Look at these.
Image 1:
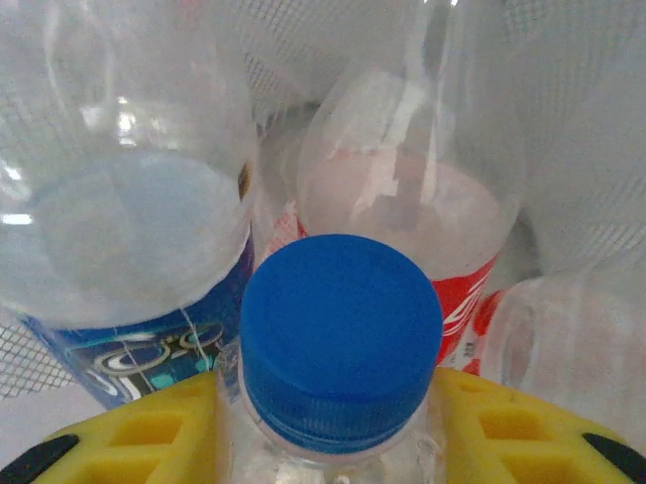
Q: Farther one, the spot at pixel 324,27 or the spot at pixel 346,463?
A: The spot at pixel 324,27 is deeper.
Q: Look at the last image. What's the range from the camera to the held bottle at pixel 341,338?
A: It's about 5.9 cm away.
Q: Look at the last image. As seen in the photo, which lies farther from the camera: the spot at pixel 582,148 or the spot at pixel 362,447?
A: The spot at pixel 582,148 sits farther back.
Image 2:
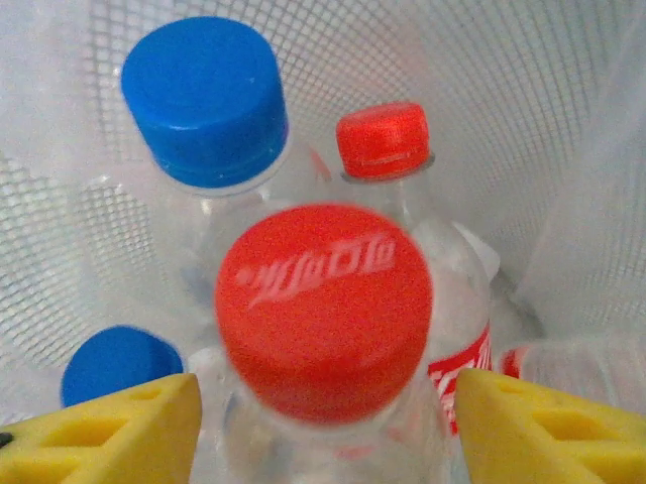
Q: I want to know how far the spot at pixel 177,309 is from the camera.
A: Approximately 30.8 cm.
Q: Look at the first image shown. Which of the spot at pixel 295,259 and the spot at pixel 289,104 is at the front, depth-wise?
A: The spot at pixel 295,259 is in front.
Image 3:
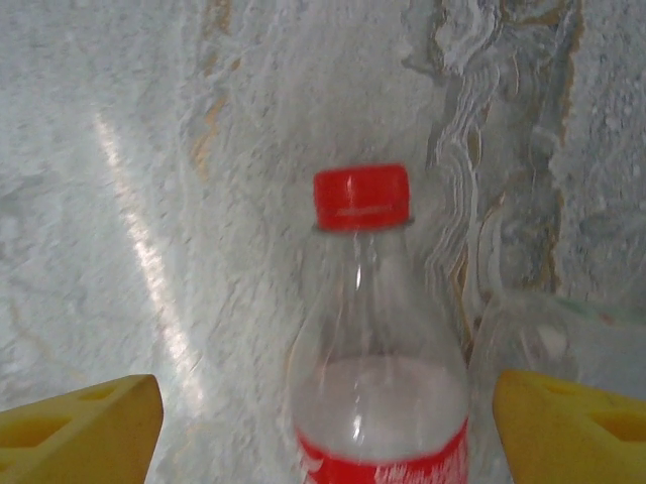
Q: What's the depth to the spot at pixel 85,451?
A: It's 6.6 cm away.
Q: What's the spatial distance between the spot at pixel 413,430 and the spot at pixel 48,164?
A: My estimate is 16.0 cm.
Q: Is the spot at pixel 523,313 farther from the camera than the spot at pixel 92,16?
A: yes
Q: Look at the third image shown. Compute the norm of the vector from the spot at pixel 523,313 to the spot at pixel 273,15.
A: My estimate is 15.7 cm.
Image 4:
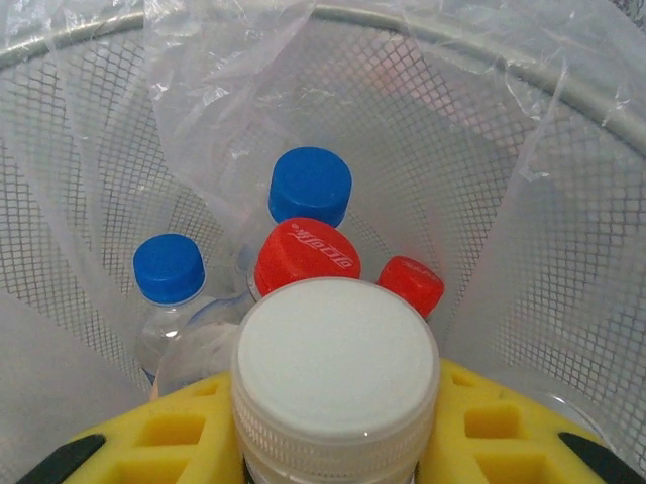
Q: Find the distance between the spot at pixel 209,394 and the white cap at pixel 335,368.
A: About 2.9 cm.
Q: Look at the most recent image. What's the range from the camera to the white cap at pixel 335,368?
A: It's roughly 6.3 cm from the lens.
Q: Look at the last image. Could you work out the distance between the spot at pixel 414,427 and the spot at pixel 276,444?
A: It comes to 2.1 cm.
